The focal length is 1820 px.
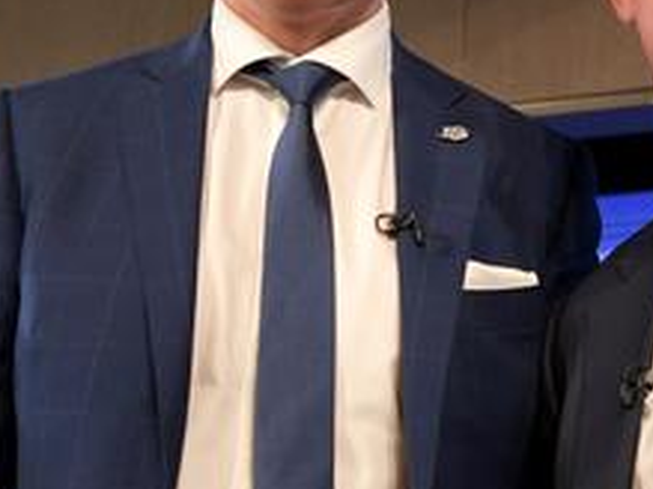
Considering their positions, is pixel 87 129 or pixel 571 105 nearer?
pixel 87 129

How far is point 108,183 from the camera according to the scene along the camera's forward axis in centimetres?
174

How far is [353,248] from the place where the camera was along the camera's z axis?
1716 millimetres

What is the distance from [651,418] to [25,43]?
10.3ft

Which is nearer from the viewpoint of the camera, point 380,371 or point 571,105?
point 380,371

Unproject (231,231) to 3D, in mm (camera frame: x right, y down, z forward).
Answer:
(-88, -13, 1718)

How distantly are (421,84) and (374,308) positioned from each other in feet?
0.93

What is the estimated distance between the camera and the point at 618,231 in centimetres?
397

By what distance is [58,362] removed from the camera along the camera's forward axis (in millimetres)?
1660

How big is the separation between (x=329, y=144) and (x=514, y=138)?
0.67 feet

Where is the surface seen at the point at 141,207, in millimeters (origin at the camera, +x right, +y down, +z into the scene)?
(-168, -35, 1711)

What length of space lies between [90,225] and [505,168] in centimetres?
41

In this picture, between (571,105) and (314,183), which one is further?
(571,105)

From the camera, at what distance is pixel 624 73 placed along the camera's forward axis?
3741 mm

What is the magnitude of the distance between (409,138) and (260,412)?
1.11 ft

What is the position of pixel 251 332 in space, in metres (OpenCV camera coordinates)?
(-0.07, 0.08, 1.67)

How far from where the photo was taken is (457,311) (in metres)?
1.68

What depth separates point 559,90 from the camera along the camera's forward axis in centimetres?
380

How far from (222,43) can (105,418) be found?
1.34 ft

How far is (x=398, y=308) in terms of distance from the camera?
168 centimetres

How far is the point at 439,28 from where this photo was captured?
395cm
